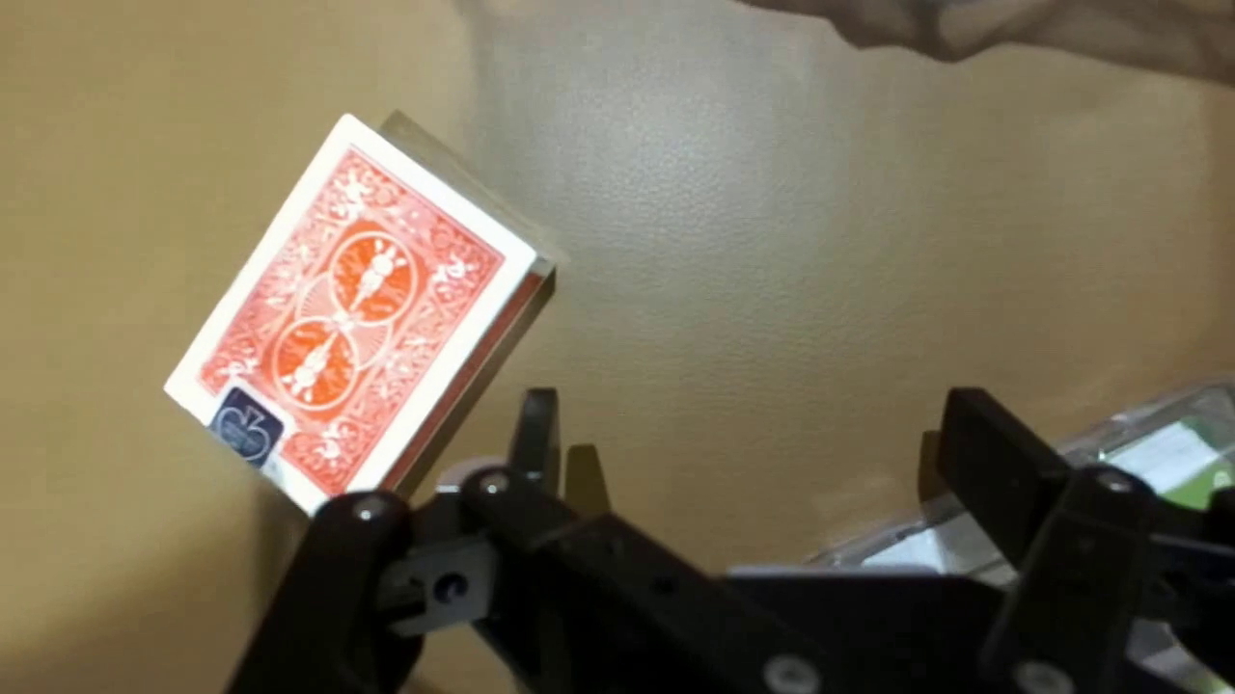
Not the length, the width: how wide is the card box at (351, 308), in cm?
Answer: 7.4 cm
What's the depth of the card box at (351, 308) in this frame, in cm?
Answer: 18.9 cm
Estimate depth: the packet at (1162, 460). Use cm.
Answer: 17.3 cm
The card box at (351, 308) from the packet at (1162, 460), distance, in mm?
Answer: 208 mm
